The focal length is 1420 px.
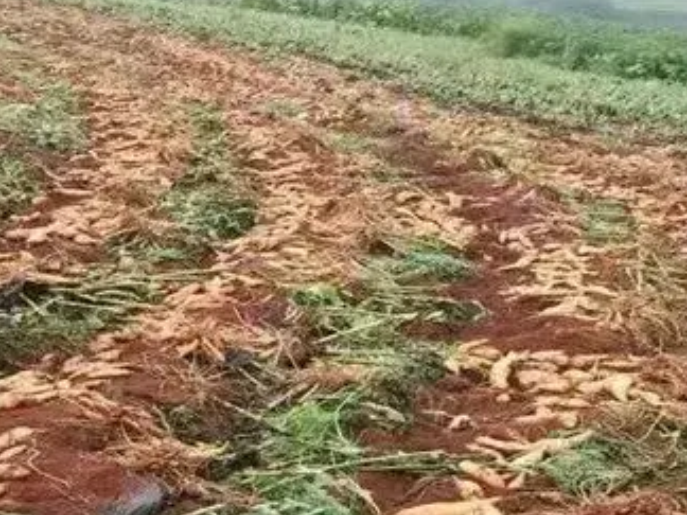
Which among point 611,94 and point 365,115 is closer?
point 365,115

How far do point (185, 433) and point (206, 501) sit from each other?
0.52 m

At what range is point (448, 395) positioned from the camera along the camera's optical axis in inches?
192

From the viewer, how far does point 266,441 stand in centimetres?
432

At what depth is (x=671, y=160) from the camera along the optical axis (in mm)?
10488

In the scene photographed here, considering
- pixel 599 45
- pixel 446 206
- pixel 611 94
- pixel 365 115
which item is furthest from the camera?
pixel 599 45

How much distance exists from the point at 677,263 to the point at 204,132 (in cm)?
403

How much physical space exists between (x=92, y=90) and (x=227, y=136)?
215cm

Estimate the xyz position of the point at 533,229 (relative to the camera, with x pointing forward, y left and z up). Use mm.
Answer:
(7196, -952, 139)

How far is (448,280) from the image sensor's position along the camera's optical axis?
635 cm

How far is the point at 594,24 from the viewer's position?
27.6m

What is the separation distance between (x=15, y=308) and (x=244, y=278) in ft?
3.29

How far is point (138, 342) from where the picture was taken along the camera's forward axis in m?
5.07

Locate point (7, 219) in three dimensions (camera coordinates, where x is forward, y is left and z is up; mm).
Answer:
(6910, 1657, 188)

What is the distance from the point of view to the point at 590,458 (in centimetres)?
422

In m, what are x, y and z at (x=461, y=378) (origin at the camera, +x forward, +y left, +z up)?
(5.02, -0.41, -0.42)

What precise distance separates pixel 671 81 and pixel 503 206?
34.9 ft

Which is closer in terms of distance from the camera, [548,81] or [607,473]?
[607,473]

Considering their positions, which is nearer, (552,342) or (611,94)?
(552,342)

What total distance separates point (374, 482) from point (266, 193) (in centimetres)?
388

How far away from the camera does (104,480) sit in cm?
382

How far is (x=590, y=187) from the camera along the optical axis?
8669mm

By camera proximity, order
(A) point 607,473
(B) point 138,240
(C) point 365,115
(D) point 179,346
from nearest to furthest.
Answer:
(A) point 607,473
(D) point 179,346
(B) point 138,240
(C) point 365,115
